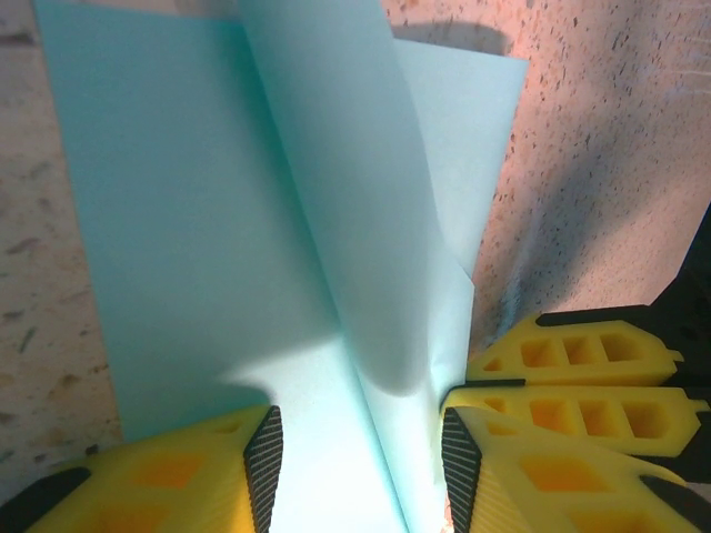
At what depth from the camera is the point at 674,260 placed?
1.368ft

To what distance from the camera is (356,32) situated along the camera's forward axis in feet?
0.21

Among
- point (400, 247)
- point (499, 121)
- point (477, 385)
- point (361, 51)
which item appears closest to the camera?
point (361, 51)

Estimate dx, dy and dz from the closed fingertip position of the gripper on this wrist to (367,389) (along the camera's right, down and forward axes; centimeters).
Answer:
(0.2, -0.4, 1.4)

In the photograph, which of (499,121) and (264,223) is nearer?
(264,223)

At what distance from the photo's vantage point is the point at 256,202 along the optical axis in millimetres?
71

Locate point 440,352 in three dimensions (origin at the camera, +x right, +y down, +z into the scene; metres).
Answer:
(0.024, 0.024, 0.121)

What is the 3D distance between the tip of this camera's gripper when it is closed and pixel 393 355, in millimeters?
17

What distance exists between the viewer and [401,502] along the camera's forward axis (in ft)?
0.49

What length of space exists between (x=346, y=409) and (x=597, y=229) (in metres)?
0.16

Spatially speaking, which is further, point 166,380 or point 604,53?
point 604,53

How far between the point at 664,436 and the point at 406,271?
3.13 inches

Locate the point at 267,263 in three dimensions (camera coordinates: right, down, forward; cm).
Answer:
(-1.6, 0.0, 7.7)

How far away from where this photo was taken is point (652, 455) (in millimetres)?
103

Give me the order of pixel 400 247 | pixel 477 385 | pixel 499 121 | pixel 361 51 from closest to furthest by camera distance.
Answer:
pixel 361 51
pixel 400 247
pixel 499 121
pixel 477 385

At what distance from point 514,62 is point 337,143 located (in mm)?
62

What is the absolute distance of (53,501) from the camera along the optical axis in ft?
0.18

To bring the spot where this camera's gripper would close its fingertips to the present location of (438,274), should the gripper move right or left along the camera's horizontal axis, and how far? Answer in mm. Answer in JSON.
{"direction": "right", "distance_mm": 20}

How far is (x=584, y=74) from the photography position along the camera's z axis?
0.14 meters

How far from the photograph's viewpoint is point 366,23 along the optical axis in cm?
6.3

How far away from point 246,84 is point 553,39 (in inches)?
3.72

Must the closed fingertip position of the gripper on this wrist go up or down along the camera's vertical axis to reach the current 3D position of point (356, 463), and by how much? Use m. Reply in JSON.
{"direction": "down", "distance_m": 0.023}

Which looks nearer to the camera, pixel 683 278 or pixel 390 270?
pixel 390 270

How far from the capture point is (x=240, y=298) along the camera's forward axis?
0.250 ft

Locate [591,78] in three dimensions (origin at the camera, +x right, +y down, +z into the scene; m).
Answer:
(0.078, -0.062, 0.141)

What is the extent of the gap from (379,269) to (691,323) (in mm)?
114
